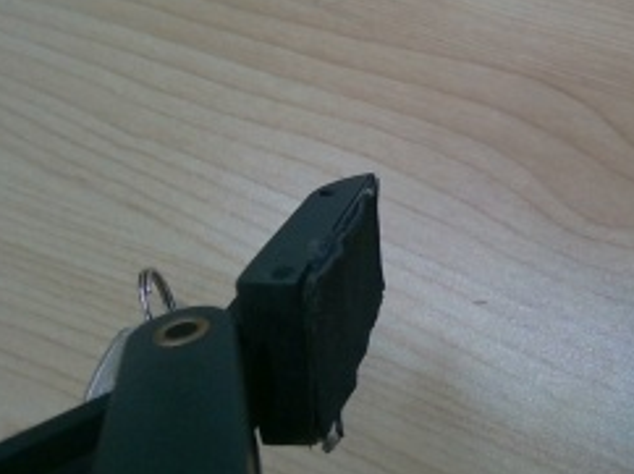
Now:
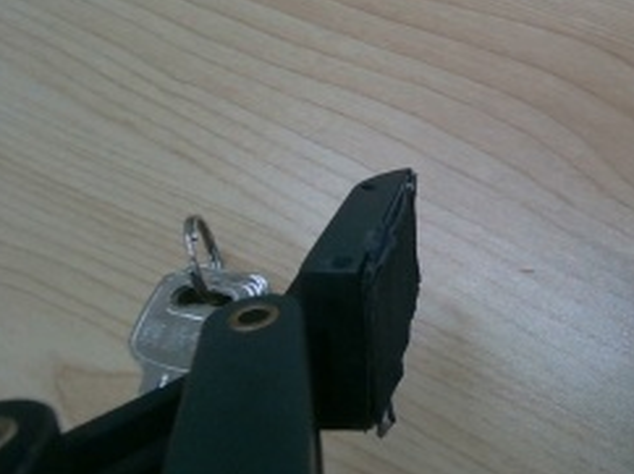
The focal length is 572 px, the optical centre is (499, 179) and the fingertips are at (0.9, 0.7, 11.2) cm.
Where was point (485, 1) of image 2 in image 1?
[432, 42]
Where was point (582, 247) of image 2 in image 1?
[532, 274]
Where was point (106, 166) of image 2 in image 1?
[59, 224]
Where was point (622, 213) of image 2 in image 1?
[569, 239]
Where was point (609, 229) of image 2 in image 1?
[557, 255]
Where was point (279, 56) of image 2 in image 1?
[232, 105]
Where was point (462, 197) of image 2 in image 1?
[415, 234]
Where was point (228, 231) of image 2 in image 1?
[185, 281]
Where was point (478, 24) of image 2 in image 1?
[425, 65]
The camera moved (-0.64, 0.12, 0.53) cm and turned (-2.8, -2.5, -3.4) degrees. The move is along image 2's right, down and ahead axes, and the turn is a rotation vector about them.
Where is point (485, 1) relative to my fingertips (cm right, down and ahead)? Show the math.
Same point in image 1: (432, 42)
Lens distortion: small, but the parallax is too slight for a reliable depth
Depth: about 16.9 cm
Right of the camera = (x - centre x) * depth / focal length = (485 - 499) * 16.9 / 572 = -0.4 cm
Down from the camera = (y - centre y) * depth / focal length = (1 - 179) * 16.9 / 572 = -5.3 cm
Offset = (right, down, depth) - fingertips = (-0.4, -5.3, 16.9) - (0.9, 0.7, 11.2) = (-1.3, -6.0, 5.7) cm
Between the fingers? no
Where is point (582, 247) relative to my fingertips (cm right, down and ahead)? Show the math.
Same point in image 1: (532, 274)
Lens distortion: small
Without the rotation = (532, 274) rotated by (2.8, 2.5, 3.4) degrees = (552, 248)
Parallax in x = 552 - 582 = -30 px
Pixels from centre = 552 - 499 = 53 px
Depth = (focal length * move right - pixels from centre * move ahead) / parallax = (572 * (-0.64) - 53 * 0.53) / (-30) = (-366.08 - 28.09) / (-30) = -394.17 / (-30) = 13.1 cm
Right of the camera = (x - centre x) * depth / focal length = (582 - 499) * 13.1 / 572 = 1.9 cm
Down from the camera = (y - centre y) * depth / focal length = (247 - 179) * 13.1 / 572 = 1.6 cm
Offset = (right, down, depth) - fingertips = (1.9, 1.6, 13.1) - (0.9, 0.7, 11.2) = (1.0, 0.9, 1.9) cm
Between the fingers? maybe
